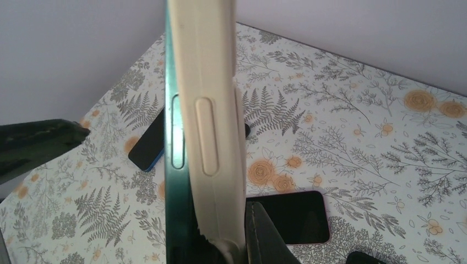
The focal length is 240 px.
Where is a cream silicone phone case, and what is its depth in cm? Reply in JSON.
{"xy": [201, 17], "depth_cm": 4.6}
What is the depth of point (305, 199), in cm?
34.1
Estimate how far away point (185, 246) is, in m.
0.062
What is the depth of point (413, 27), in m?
0.313
